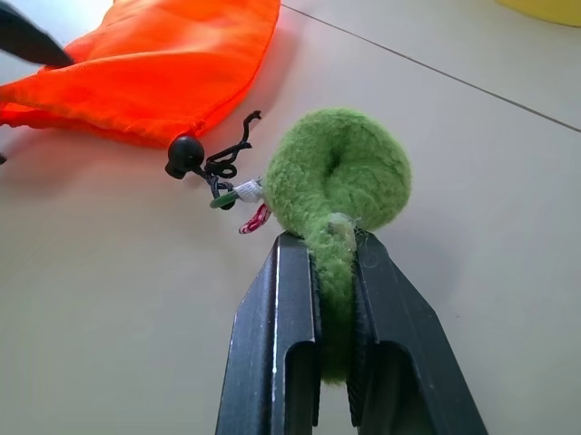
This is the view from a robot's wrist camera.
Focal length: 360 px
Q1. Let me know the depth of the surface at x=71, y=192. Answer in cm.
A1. Estimated at 19.7 centimetres.

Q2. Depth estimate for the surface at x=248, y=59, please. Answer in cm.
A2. The depth is 23.7 centimetres.

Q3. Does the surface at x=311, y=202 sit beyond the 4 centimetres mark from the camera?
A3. yes

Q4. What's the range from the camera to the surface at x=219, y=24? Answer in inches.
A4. 10.1 inches from the camera.

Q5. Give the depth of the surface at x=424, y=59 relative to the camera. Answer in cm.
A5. Maybe 25.6 centimetres.

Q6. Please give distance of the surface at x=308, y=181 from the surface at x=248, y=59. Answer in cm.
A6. About 17.7 centimetres.

